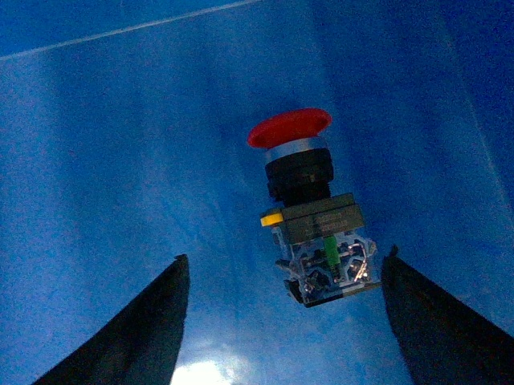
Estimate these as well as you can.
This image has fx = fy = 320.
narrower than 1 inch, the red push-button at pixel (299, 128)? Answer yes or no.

yes

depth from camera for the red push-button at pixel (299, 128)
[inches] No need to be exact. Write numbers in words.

six inches

